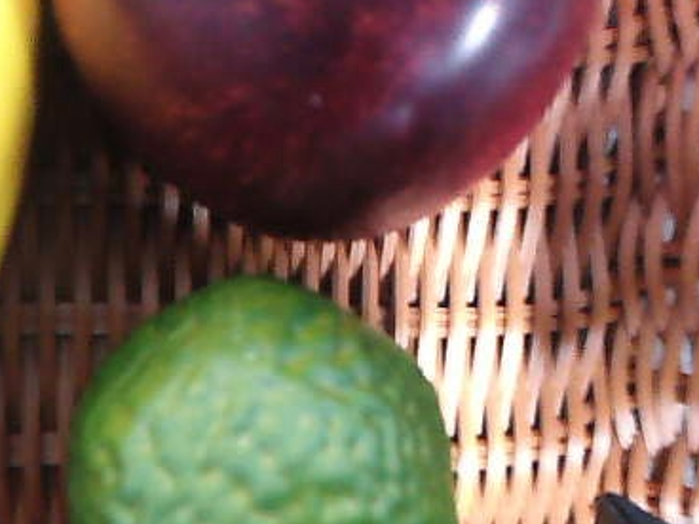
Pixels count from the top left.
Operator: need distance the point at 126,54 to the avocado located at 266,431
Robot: Around 4.6 cm.
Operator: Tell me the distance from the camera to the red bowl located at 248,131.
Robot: Can't see any red bowl.
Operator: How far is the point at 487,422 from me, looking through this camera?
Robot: Around 16.0 cm.
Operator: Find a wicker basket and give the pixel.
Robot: 663,240
